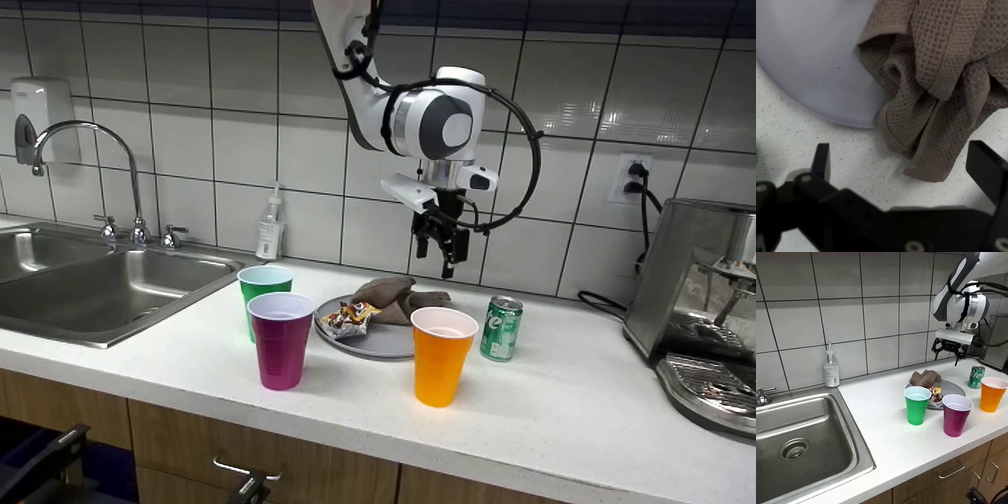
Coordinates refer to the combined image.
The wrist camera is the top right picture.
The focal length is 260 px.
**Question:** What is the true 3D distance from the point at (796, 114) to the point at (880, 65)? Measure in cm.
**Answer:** around 10.1 centimeters

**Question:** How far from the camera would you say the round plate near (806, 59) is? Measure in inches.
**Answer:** around 9.3 inches

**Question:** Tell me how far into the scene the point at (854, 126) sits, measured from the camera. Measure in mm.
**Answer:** around 268 millimeters

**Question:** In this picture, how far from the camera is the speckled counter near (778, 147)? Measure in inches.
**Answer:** around 10.7 inches

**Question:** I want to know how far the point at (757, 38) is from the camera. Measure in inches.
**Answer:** around 8.3 inches

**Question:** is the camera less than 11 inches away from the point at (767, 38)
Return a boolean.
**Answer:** true

